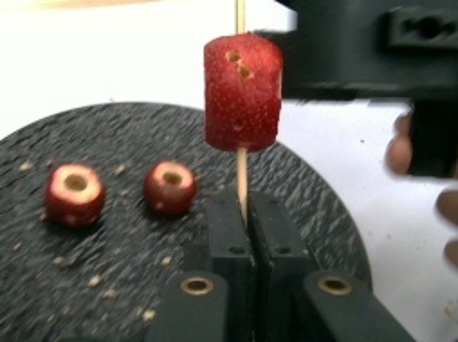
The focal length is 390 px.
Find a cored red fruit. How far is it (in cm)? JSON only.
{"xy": [242, 92], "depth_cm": 8.6}
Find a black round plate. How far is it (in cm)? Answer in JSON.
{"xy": [17, 276], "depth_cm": 16.7}
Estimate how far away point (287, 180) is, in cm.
24.5
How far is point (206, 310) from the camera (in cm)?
6.2
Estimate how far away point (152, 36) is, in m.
0.393
